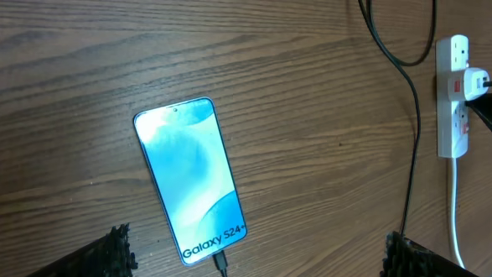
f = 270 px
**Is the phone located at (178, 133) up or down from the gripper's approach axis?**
down

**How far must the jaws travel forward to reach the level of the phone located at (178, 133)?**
about 167 mm

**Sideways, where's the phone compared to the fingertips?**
left by 76 mm

